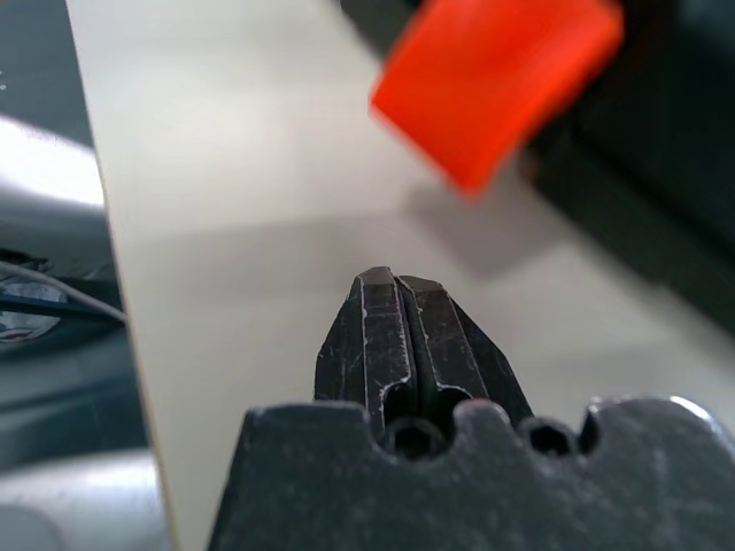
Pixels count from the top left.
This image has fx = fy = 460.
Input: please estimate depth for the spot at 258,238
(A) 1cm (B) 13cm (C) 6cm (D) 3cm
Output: (B)
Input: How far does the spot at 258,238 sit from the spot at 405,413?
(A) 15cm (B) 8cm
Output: (B)
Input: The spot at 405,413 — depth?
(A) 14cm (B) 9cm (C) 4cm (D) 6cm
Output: (D)
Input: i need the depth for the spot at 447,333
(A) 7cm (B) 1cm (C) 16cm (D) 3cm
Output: (A)
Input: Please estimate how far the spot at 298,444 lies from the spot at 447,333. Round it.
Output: 3cm
